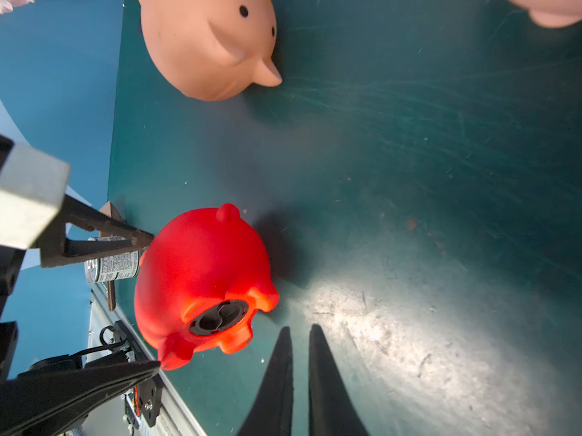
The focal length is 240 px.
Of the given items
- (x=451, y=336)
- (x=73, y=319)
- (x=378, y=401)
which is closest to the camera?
(x=451, y=336)

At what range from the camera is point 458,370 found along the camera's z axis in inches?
5.75

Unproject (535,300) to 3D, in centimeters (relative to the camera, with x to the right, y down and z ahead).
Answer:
(12.5, 3.9, 12.5)

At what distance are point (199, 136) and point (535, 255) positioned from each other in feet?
1.105

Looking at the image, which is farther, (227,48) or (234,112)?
(234,112)

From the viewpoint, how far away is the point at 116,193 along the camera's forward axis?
1.719 feet

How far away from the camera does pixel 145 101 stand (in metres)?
0.435

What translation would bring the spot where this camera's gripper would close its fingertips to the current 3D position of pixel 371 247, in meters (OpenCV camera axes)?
(0.057, -0.027, 0.081)

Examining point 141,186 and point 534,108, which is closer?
point 534,108

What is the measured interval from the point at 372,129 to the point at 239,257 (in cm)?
13.1

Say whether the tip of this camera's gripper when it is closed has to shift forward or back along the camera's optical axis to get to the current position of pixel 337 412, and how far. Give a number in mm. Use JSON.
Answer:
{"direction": "back", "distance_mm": 34}

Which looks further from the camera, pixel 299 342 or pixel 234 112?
pixel 234 112

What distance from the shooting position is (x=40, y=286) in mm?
574

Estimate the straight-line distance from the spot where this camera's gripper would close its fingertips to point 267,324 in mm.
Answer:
156

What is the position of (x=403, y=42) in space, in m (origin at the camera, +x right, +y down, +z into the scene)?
(0.078, -0.112, 0.163)

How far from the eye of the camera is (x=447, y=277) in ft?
0.488

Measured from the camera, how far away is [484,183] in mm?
137

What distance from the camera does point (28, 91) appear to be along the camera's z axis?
465 mm

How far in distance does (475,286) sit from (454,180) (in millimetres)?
58

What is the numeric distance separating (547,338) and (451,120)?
118 millimetres

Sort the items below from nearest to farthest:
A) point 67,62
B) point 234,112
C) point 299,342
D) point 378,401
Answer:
point 378,401
point 299,342
point 234,112
point 67,62

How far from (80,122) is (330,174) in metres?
0.619

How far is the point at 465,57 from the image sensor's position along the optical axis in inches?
5.61

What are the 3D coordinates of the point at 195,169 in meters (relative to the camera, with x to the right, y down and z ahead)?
(-0.127, -0.061, 0.326)

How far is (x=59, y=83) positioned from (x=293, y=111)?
57.2 centimetres

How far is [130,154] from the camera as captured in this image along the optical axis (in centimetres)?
47.9

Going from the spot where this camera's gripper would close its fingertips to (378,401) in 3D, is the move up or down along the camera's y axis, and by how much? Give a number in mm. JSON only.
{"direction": "down", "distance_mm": 73}
